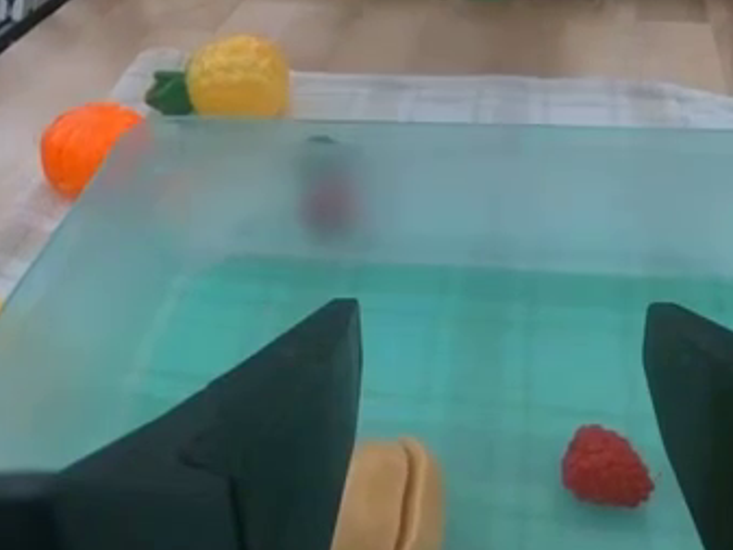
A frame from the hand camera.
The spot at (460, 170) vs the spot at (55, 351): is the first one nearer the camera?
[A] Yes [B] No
B
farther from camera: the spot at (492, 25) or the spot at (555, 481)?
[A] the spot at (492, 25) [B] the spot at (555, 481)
A
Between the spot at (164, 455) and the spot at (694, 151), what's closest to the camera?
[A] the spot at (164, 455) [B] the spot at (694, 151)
A
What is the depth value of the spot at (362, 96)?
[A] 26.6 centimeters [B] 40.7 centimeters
B
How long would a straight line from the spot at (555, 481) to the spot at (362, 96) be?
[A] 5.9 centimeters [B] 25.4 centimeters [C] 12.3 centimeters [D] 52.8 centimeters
B
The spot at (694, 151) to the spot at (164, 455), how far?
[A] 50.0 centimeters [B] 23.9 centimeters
B
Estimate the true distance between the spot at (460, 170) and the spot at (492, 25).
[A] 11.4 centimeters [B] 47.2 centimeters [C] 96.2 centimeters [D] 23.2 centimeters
D
